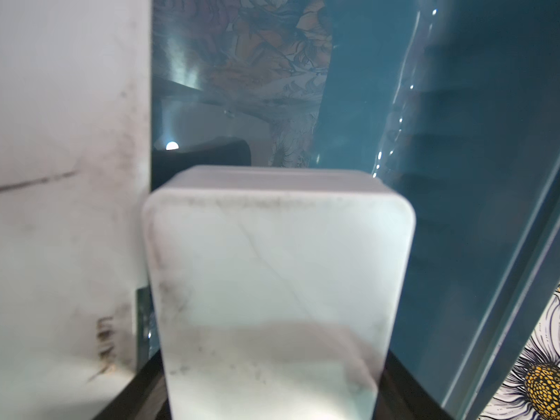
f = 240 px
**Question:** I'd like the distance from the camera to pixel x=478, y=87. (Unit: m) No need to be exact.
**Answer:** About 0.12 metres.

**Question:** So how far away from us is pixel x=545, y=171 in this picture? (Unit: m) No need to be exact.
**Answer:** That's 0.10 metres.

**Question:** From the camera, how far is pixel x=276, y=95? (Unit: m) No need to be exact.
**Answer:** Approximately 0.10 metres.

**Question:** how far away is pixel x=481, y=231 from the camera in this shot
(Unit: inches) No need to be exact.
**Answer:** Close to 5 inches.

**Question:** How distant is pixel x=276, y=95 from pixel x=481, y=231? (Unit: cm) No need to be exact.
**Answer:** Looks like 11 centimetres.

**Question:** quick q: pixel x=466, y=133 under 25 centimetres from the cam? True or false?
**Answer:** true

